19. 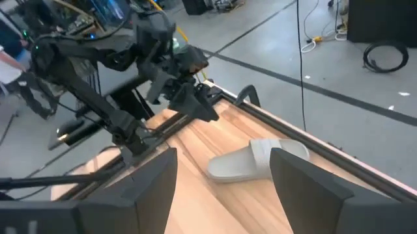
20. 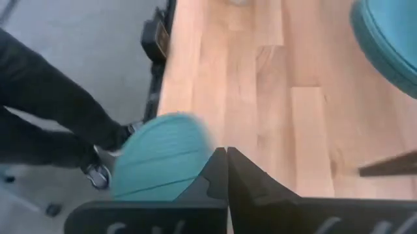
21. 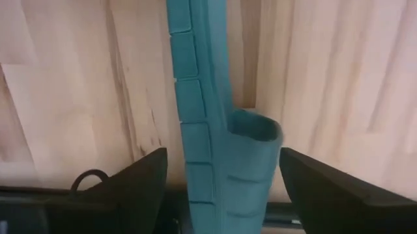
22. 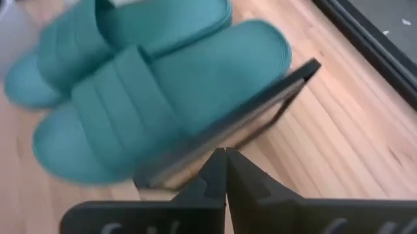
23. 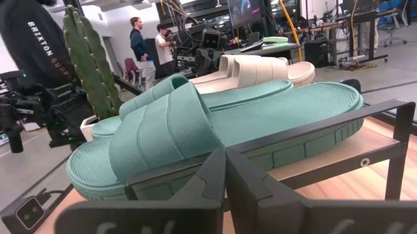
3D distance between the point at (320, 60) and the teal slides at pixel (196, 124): 557.3 cm
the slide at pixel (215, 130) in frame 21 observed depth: 13.1 cm
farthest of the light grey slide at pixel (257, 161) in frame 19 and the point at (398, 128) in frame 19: the point at (398, 128) in frame 19
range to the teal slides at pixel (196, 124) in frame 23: 13.9 cm
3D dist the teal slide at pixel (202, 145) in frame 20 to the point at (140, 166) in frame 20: 6.6 cm
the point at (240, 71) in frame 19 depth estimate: 264.5 cm
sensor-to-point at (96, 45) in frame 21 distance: 21.1 cm
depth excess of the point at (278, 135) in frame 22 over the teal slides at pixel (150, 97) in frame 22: 19.6 cm
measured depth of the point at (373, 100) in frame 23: 260.8 cm
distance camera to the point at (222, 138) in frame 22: 19.9 cm
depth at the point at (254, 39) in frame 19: 314.7 cm
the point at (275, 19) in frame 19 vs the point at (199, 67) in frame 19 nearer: the point at (199, 67) in frame 19
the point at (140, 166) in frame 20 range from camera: 21.4 cm
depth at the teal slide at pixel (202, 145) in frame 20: 22.3 cm
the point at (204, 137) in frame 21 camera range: 13.3 cm
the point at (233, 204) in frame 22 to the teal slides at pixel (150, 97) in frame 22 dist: 10.7 cm
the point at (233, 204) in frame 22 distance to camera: 8.8 cm
